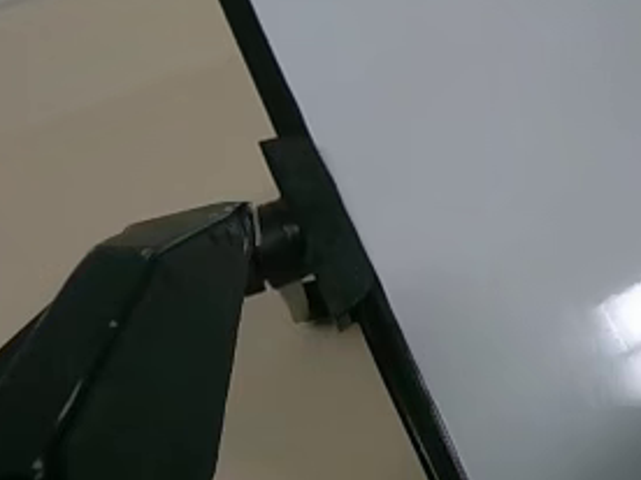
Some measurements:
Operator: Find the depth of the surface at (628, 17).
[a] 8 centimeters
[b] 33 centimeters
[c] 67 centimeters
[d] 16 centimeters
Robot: d
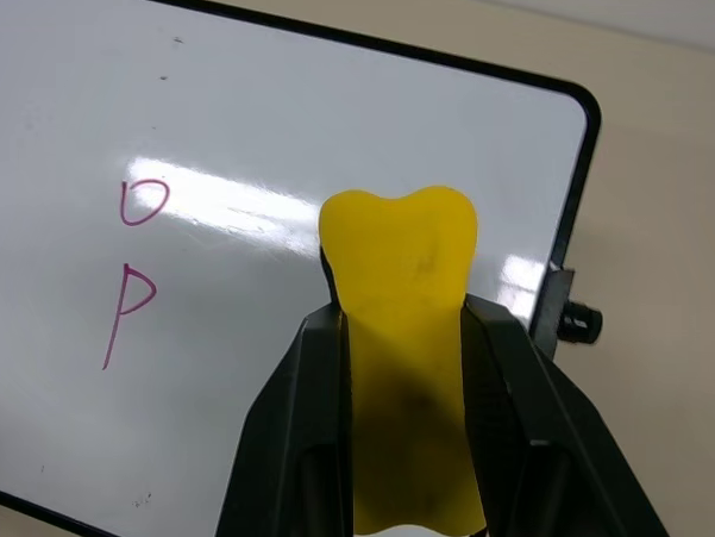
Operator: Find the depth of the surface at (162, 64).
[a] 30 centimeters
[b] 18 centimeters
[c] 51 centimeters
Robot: b
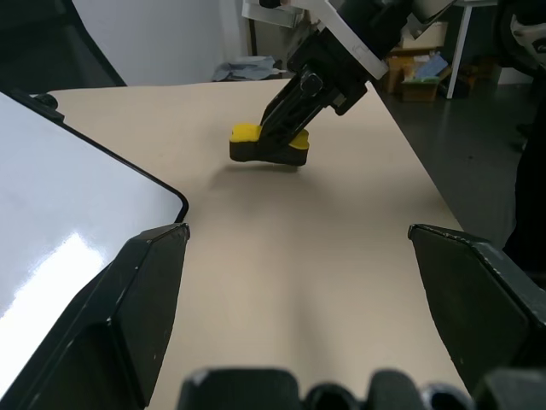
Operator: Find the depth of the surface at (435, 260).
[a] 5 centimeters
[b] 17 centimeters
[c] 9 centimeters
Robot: c
